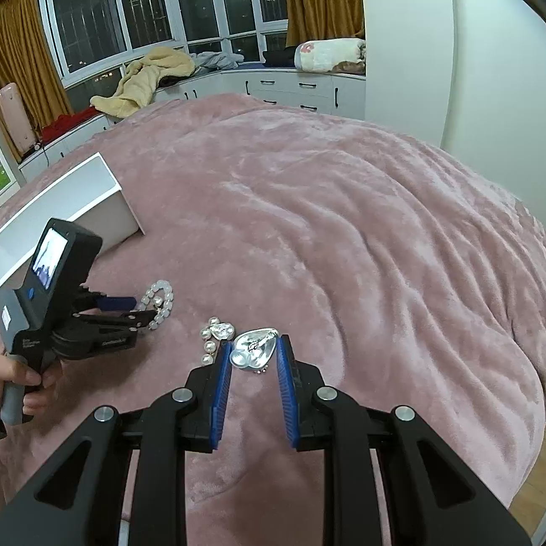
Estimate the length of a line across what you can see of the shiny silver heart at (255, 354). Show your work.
Physical size ≈ 2.0 cm
Endpoints: (255, 329), (255, 369)
Size in the image = 369 - 329 = 40 px
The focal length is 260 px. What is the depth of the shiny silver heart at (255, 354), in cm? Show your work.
Depth = focal length × physical size / size in the image = 260 × 2.0 / 40 = 13.0 cm
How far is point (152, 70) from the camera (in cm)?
141.3
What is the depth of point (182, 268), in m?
0.32
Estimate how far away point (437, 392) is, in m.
0.16
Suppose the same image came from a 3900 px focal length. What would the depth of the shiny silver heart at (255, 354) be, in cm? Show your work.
Depth = focal length × physical size / size in the image = 3900 × 2.0 / 40 = 195.0 cm
